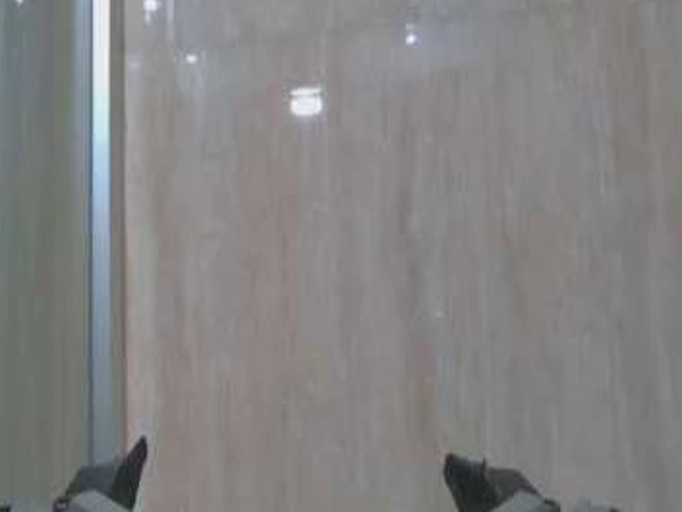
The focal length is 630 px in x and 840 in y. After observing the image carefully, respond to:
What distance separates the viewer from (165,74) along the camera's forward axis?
81.8 centimetres

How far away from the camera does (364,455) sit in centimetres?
74.8

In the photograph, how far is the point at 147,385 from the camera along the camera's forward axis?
76.2 cm

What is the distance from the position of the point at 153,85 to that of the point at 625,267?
60.7cm

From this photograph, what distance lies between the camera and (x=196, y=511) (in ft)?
2.431

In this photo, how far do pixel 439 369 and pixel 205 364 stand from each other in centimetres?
28.3

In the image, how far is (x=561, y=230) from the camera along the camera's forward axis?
77.5 centimetres

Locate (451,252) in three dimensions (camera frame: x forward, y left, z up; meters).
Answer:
(0.774, -0.127, 0.002)

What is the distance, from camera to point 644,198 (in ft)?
2.552

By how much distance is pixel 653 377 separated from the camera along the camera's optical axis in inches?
29.78

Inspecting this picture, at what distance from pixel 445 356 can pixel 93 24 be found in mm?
534

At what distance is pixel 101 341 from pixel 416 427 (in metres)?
0.387

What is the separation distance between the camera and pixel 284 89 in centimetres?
80.6

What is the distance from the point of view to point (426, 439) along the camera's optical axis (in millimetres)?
750

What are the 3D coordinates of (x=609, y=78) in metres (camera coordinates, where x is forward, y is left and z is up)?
(0.795, -0.317, 0.159)

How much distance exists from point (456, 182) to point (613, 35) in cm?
23.2

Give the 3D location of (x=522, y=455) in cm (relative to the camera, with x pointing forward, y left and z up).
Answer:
(74.7, -20.5, -17.3)

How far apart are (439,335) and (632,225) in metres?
0.244
